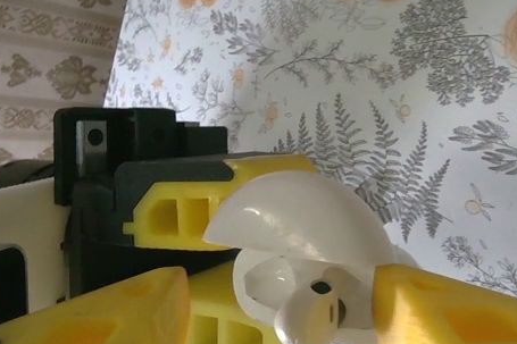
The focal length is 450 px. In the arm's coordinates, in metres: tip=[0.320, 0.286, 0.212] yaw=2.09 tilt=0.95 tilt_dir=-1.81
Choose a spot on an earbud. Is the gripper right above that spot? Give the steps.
Earbud: at (308, 319)
Spot straight below the gripper: (305, 281)
Offset right in the picture: about 0.004 m
Offset up in the picture: about -0.007 m
Picture right, in the arm's axes = (cos(yaw), sin(yaw)) = (cos(2.09), sin(2.09)) = (-0.496, 0.868)
Picture up, in the arm's axes = (-sin(yaw), cos(yaw)) = (-0.868, -0.496)
Move = offset right * picture right + offset up * picture up = 0.004 * (-0.496, 0.868) + (-0.007) * (-0.868, -0.496) = (0.004, 0.007) m
Goal = tip + move = (0.320, 0.286) + (0.004, 0.007) = (0.324, 0.293) m
Distance to move = sqrt(0.004^2 + 0.007^2) = 0.008 m
Lined up (within 0.02 m)? 0.008 < 0.02, so yes
